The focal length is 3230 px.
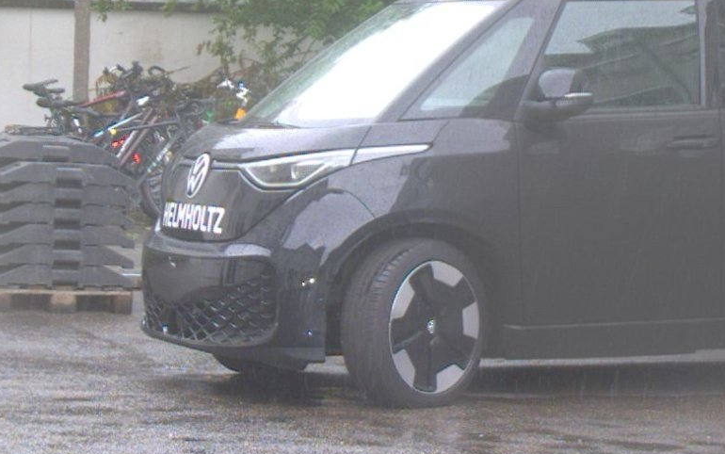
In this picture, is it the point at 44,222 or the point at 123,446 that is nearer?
the point at 123,446

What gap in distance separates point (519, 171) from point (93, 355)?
274cm

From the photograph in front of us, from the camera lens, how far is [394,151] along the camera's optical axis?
546 inches

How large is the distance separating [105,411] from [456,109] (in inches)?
90.8

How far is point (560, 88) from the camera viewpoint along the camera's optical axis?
46.2 ft

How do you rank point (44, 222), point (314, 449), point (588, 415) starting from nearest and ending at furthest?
point (314, 449) < point (588, 415) < point (44, 222)

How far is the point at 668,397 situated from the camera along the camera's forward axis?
14209mm

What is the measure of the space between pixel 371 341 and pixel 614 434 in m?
1.68

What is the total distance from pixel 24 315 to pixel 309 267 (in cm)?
432

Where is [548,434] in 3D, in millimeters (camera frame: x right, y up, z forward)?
(734, -814, 12862)

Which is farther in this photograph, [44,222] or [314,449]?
[44,222]

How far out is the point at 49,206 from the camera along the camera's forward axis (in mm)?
18023

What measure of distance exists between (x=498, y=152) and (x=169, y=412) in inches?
82.0

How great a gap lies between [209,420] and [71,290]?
5799 mm

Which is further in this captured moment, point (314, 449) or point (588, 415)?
point (588, 415)

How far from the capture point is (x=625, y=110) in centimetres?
1418

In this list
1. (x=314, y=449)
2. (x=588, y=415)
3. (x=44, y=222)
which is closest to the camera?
(x=314, y=449)

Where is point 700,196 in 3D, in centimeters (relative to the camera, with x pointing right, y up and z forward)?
(148, 14, 1431)

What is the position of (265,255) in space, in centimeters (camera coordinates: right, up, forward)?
(-41, -12, 1385)

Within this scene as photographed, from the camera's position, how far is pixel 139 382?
1418 centimetres

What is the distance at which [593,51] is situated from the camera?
1588 cm

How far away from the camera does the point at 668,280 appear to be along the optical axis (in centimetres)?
1421

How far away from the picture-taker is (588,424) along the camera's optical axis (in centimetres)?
1312
